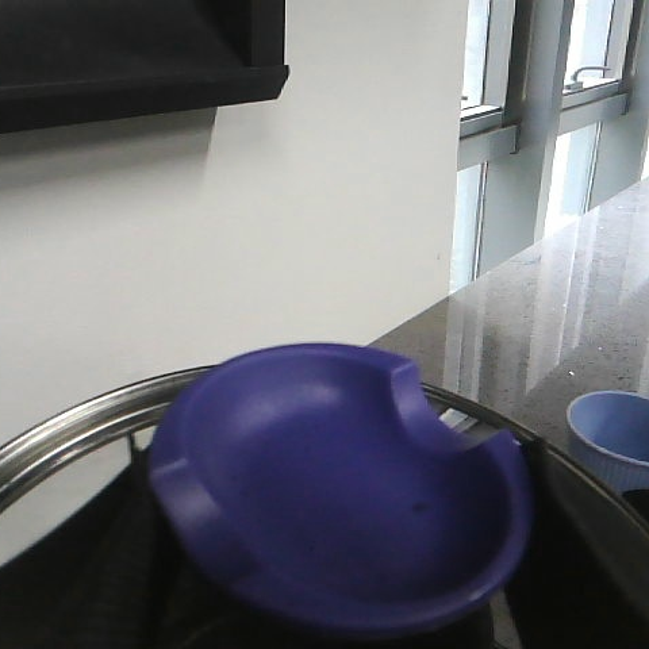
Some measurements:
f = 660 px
Hey, how wide's the purple curved lid? Answer in cm. -> 5.2 centimetres
Looking at this photo, what's the depth of the purple curved lid? Answer in cm. -> 10.0 centimetres
camera to the pale blue ribbed cup located at x=637, y=442 distance pls
Answer in cm. -> 48.0 centimetres
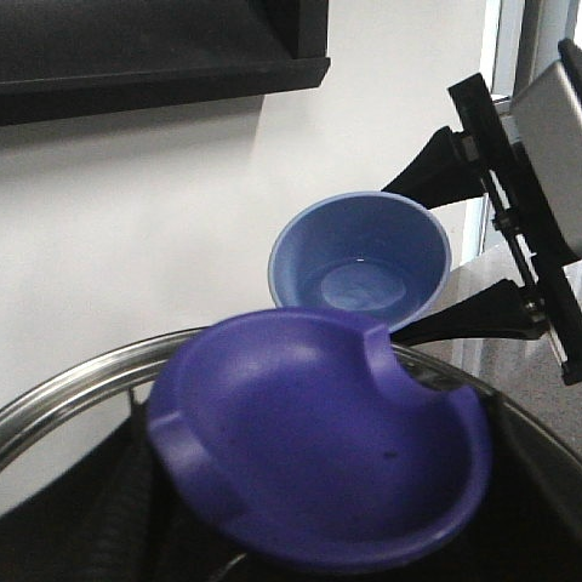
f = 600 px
Looking at this photo, what's the depth of the pale blue plastic cup located at x=369, y=254? Answer in cm. -> 32.5 centimetres
camera to the purple curved lid distance pls
Answer in cm. -> 10.2 centimetres
